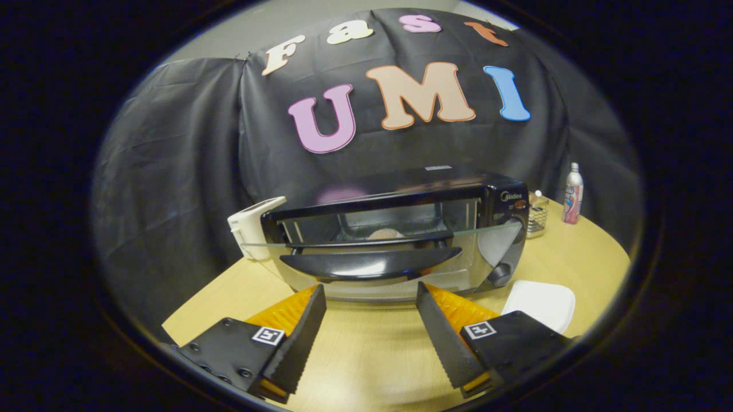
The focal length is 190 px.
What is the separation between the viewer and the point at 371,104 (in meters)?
0.56

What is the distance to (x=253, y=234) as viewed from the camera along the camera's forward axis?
0.42 m

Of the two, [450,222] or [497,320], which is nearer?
[497,320]

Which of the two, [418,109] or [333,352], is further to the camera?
[418,109]

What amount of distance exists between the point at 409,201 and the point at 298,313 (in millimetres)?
150

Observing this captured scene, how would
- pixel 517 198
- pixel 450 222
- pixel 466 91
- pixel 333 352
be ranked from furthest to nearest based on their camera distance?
pixel 466 91
pixel 450 222
pixel 333 352
pixel 517 198

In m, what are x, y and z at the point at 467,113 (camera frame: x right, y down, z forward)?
(0.342, -0.407, 0.510)

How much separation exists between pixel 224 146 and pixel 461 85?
1051 mm

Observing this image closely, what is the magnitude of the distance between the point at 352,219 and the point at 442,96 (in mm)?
573

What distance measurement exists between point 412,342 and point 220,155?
39.36 inches

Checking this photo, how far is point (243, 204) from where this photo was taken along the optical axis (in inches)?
29.25

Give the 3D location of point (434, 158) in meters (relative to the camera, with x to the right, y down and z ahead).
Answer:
(0.223, -0.220, 0.607)

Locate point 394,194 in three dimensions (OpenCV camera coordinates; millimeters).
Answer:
(24, -21, 187)

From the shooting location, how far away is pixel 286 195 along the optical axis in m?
0.78

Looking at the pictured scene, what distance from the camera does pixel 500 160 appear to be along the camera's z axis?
0.56 meters

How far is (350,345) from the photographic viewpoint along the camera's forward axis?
0.19m

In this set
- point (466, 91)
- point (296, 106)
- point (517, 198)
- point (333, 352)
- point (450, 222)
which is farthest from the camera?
point (296, 106)

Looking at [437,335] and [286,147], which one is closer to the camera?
[437,335]

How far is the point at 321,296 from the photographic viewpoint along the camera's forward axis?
129 mm

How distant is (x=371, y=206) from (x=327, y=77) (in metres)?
0.74

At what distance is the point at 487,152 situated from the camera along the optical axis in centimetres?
55.6

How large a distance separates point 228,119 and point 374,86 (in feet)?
2.41

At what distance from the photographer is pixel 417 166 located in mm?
630
